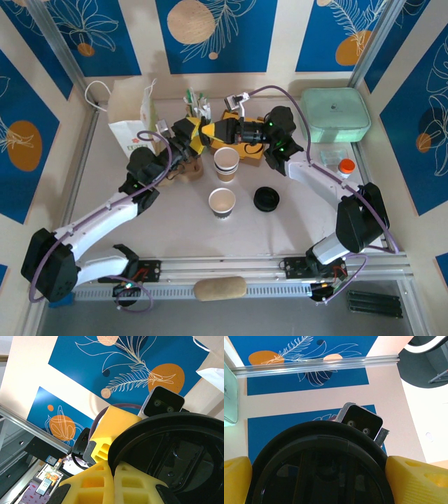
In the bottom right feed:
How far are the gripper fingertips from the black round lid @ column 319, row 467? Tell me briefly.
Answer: About 0.7 cm.
